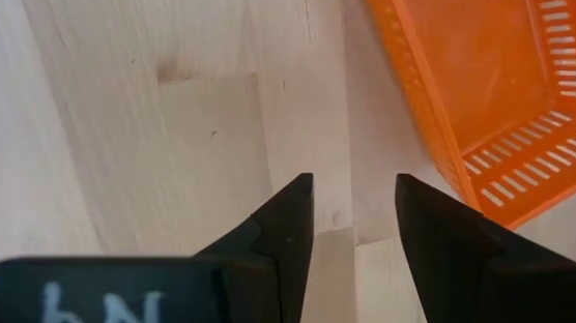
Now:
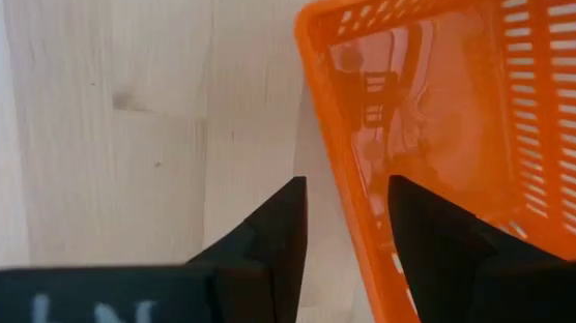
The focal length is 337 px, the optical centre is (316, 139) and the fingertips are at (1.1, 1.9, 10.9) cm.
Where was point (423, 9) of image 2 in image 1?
out of view
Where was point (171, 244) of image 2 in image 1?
[241, 210]
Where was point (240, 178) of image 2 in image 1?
[298, 127]
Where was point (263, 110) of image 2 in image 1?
[309, 52]
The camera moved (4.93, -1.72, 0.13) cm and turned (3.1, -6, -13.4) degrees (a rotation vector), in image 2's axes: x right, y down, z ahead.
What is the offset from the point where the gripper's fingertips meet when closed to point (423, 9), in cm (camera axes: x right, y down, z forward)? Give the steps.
Match in image 1: out of view, so can't triangulate
Depth ≈ 15.0 cm
Right of the camera = (x - centre x) * depth / focal length = (423 - 316) * 15.0 / 337 = 4.8 cm
Down from the camera = (y - centre y) * depth / focal length = (9 - 139) * 15.0 / 337 = -5.8 cm
Offset = (right, down, depth) - fingertips = (4.8, -5.8, 15.0) - (1.1, 1.9, 10.9) = (3.7, -7.7, 4.1) cm
Between the fingers? no
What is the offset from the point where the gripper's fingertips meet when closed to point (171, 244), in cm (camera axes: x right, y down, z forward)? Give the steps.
Match in image 1: (241, 210)
Lens distortion: small
Corrected for the turn = (241, 210) rotated by (-3.1, 6, 13.4) degrees = (260, 212)
Shift in x = 260 - 171 = 89 px
Pixels from centre = 260 - 316 = -56 px
Depth = (focal length * move right - pixels from centre * move ahead) / shift = (337 * 4.93 - (-56) * 0.13) / 89 = (1661.41 - (-7.28)) / 89 = 1668.69 / 89 = 18.7 cm
Right of the camera = (x - centre x) * depth / focal length = (171 - 316) * 18.7 / 337 = -8.0 cm
Down from the camera = (y - centre y) * depth / focal length = (244 - 139) * 18.7 / 337 = 5.8 cm
Offset = (right, down, depth) - fingertips = (-8.0, 5.8, 18.7) - (1.1, 1.9, 10.9) = (-9.1, 3.9, 7.8) cm
Between the fingers? no
